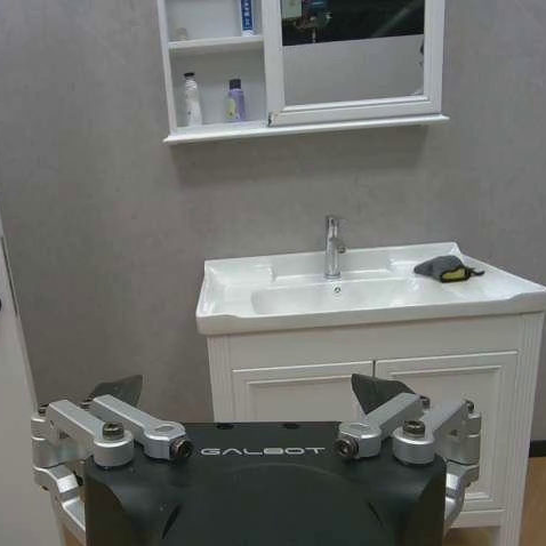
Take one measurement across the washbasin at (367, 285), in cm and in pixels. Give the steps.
Real span ≈ 79.4 cm
Edges: (198, 298), (514, 275)
Apparent span = √((514 − 198)² + (298 − 275)²) = 317 px
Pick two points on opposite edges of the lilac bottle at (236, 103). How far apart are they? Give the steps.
Real span ≈ 11.6 cm
Edges: (236, 79), (236, 121)
Apparent span = 121 − 79 = 42 px
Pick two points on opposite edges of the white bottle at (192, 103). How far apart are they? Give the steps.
Real span ≈ 14.2 cm
Edges: (189, 72), (195, 124)
Apparent span = √((195 − 189)² + (124 − 72)²) = 52 px
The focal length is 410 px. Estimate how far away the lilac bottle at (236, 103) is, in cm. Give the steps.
Distance = focal length × real span / apparent span = 410 × 11.6 / 42 = 113.2 cm
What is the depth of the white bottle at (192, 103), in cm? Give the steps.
Distance = focal length × real span / apparent span = 410 × 14.2 / 52 = 112.0 cm
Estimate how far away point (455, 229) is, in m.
1.287
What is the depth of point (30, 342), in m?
1.387
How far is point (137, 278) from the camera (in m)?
1.343
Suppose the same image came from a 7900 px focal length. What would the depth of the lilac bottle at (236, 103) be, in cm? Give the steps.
Distance = focal length × real span / apparent span = 7900 × 11.6 / 42 = 2181.9 cm
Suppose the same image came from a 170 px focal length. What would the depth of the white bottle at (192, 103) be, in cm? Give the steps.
Distance = focal length × real span / apparent span = 170 × 14.2 / 52 = 46.4 cm
